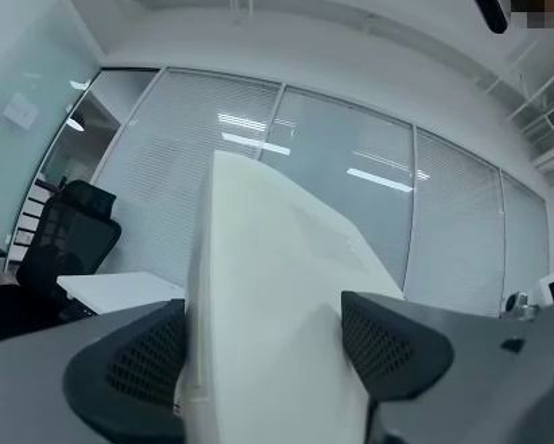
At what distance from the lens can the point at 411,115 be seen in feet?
4.049

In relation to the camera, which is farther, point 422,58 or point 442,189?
point 422,58

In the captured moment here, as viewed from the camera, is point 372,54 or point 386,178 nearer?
point 386,178

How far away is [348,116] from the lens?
1228 millimetres

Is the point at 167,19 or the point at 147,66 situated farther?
the point at 167,19

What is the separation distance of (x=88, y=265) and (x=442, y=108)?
8.606ft

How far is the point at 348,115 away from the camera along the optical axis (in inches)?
48.35

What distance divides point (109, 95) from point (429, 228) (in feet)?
8.885

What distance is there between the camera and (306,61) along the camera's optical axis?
1.280m

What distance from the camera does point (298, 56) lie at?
4.229ft

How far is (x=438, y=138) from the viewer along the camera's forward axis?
122.6 cm

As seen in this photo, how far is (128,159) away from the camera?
3.632 ft

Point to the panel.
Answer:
(272, 356)

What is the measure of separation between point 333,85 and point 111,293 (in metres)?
1.708

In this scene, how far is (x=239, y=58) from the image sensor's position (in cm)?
126.1

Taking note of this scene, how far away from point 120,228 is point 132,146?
0.613 metres

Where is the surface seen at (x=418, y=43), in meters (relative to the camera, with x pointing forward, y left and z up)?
(1.310, -1.434, 1.658)

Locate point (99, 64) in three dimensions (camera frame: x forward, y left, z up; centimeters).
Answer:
(120.4, 176.8, 151.6)
